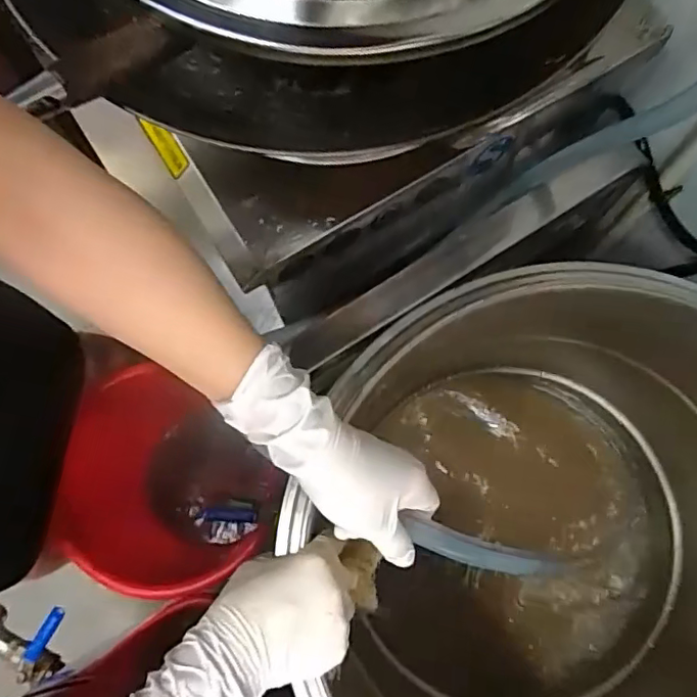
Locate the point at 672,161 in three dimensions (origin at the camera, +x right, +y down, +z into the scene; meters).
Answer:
(0.317, -0.180, 0.566)

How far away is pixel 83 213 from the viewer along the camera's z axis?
0.283 m

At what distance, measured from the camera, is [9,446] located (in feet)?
1.821

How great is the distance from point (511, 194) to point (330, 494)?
0.365 m

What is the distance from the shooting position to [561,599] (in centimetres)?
72.6

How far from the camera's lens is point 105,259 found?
0.292 m

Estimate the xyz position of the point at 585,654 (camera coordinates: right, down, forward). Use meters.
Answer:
(0.294, 0.381, 0.694)

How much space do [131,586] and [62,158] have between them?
0.725m

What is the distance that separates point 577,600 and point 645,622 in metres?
0.080

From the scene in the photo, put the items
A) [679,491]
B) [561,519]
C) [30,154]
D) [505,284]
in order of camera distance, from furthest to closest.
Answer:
[561,519] > [679,491] > [505,284] > [30,154]

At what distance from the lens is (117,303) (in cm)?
30.3

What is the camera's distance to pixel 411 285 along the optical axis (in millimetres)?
555

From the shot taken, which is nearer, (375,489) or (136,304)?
(136,304)

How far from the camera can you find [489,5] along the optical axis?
350mm

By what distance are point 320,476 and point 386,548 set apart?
0.229ft

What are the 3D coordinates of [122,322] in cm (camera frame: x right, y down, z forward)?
(-12.0, -1.3, 31.0)

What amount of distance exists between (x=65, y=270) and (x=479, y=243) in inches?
14.61

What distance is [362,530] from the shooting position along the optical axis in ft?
1.173

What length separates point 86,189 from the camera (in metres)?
0.283

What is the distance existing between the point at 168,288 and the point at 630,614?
70.1 cm

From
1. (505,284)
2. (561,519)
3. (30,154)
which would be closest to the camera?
(30,154)

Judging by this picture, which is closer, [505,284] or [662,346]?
[505,284]

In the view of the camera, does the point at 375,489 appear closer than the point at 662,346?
Yes
